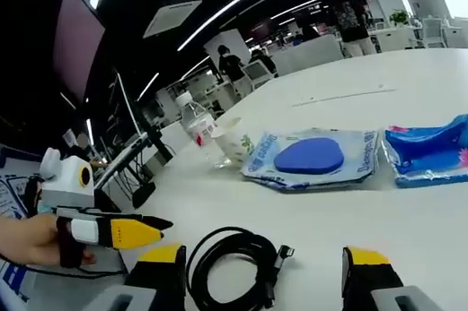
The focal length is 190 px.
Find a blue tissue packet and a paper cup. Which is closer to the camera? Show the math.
Blue tissue packet: at (357, 145), depth ≈ 24.0 cm
Paper cup: at (230, 135), depth ≈ 31.9 cm
Compare the depths: 24.0 < 31.9
Answer: blue tissue packet
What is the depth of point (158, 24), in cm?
217.7
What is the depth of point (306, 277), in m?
0.145
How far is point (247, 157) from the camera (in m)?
0.349
